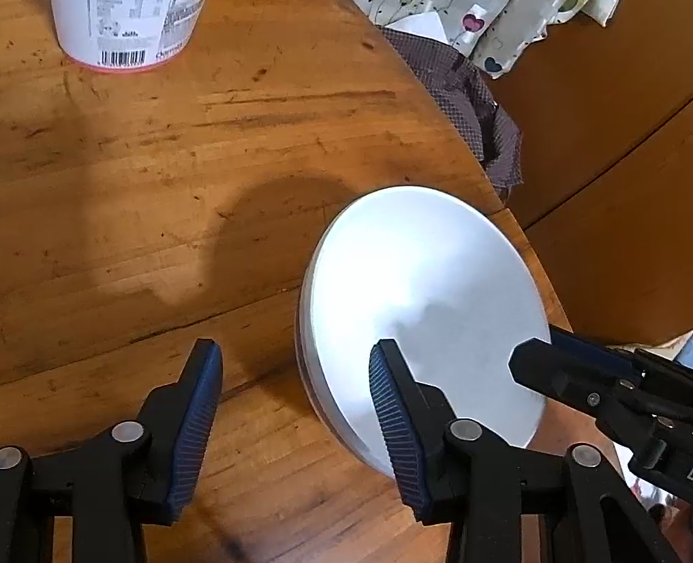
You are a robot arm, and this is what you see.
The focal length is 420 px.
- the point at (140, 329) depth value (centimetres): 15.2
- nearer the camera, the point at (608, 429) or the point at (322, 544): point at (608, 429)
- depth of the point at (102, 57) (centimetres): 17.3
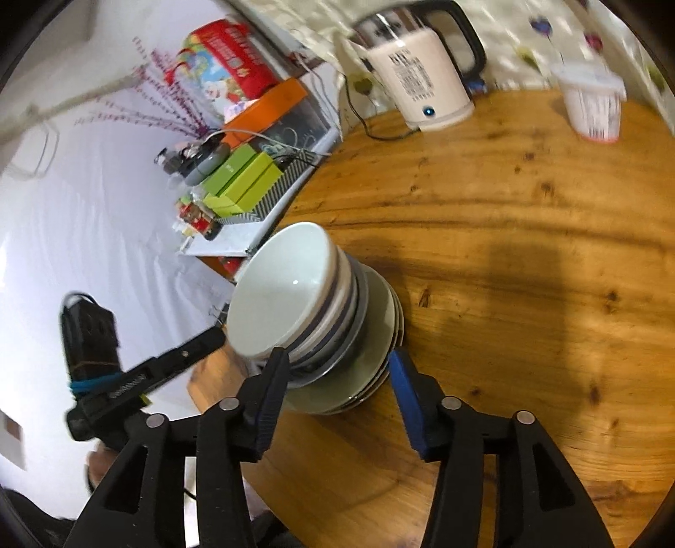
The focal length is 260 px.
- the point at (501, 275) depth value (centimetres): 18.7
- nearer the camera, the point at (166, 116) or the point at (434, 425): point at (434, 425)
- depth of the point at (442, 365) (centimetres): 18.1
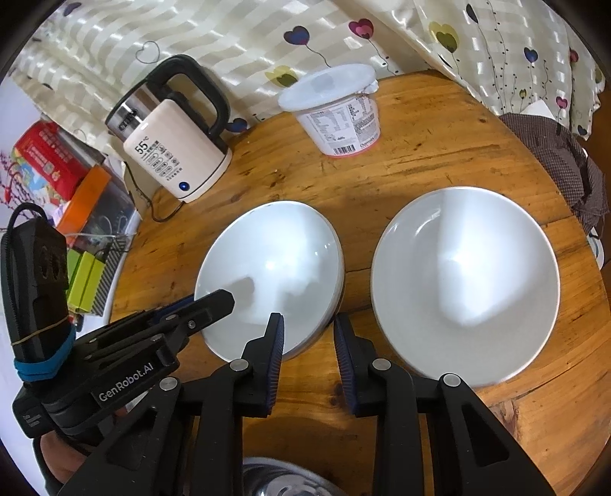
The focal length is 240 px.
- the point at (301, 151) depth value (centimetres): 30.7
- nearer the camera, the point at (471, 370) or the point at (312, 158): point at (471, 370)
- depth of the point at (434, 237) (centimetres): 12.4
